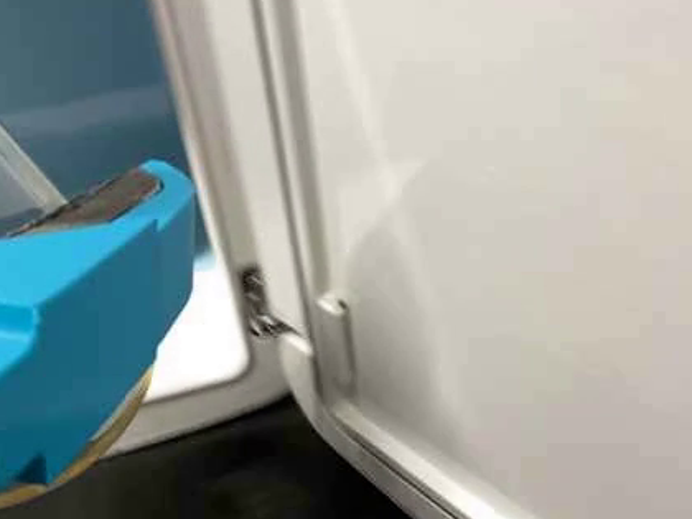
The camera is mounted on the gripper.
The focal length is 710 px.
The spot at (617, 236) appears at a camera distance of 6 inches.
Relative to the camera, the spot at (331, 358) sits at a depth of 10 inches.
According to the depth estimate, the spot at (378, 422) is 10 inches from the camera.
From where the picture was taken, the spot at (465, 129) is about 6 inches away.
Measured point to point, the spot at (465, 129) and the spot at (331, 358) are 4 inches apart.
